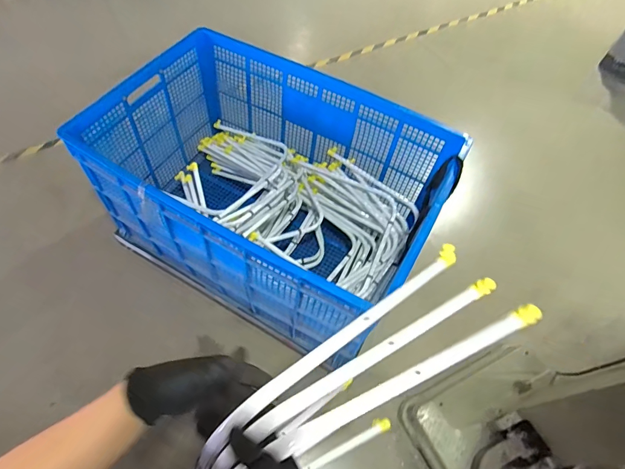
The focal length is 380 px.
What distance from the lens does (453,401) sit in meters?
1.36

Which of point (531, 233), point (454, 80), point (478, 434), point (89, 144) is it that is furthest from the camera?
point (454, 80)

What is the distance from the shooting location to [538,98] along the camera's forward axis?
7.363 ft

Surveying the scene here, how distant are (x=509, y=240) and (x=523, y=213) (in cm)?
16.2

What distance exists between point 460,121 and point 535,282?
0.92m

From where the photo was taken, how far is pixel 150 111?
1.36 m

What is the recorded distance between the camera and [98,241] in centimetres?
172.4

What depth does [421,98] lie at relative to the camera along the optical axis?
2.27 metres

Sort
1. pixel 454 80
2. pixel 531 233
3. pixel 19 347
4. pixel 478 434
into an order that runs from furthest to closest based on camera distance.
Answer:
pixel 454 80 > pixel 531 233 > pixel 19 347 > pixel 478 434

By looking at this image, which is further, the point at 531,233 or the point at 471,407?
the point at 531,233

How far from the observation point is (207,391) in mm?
403

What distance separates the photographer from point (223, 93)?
5.325 feet

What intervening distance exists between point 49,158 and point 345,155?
156.8cm

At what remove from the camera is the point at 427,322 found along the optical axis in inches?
20.06

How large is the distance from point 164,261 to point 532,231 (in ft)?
5.82

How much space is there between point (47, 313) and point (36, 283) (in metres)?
0.14

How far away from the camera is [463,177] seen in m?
2.10

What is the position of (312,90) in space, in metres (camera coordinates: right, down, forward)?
(-0.003, -0.518, 1.390)

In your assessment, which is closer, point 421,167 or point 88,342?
point 421,167

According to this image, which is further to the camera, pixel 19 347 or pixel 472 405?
pixel 19 347

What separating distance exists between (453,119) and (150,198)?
5.643ft

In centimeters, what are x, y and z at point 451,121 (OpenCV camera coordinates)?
(74.9, -61.7, 213.9)

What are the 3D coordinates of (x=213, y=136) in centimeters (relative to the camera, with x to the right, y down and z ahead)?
(-46.2, -45.2, 175.4)
